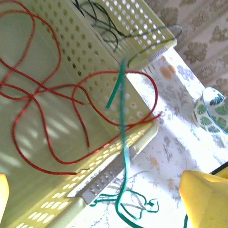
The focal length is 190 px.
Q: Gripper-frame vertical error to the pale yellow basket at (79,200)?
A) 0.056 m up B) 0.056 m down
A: B
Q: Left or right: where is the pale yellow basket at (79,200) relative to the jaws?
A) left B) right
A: A
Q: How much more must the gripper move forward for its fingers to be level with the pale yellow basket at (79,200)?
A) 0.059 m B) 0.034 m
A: B
